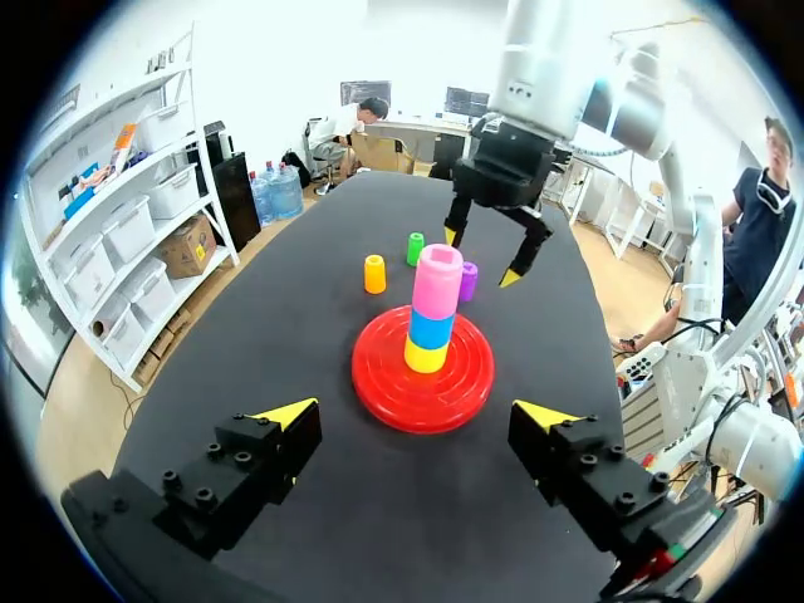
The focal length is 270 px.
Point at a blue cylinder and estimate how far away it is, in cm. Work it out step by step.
Pixel: (431, 333)
Edges: (410, 328), (450, 333)
Size in the image = sqrt((450 - 410)^2 + (333 - 328)^2) = 40 px
True size: about 3.8 cm
Distance = focal length * true size / size in the image = 270 * 3.8 / 40 = 25.6 cm
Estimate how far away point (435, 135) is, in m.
2.379
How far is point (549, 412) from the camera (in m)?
0.083
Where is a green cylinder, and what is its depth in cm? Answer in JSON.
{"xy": [417, 239], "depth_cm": 42.4}
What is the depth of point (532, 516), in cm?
19.0
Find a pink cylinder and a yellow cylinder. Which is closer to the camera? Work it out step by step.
Pink cylinder: pixel (440, 270), depth: about 19.9 cm
Yellow cylinder: pixel (422, 361), depth: about 27.4 cm
Comparison: 19.9 < 27.4
Closer to the camera: pink cylinder
